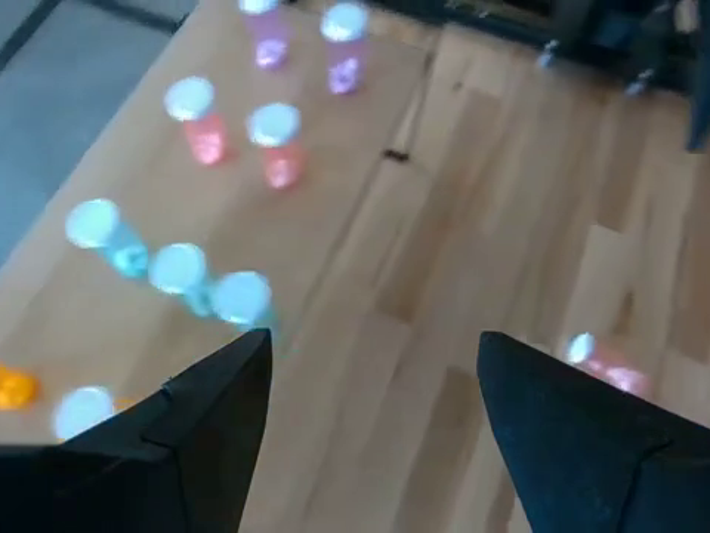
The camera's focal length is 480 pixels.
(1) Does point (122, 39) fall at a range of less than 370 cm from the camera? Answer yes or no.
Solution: yes
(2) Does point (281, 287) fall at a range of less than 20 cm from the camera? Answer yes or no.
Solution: no
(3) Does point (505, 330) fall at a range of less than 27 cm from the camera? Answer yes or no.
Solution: no
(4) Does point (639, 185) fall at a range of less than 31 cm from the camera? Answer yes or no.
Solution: no
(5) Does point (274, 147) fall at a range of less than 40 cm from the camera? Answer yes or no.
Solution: yes
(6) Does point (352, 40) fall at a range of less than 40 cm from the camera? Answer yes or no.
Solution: yes
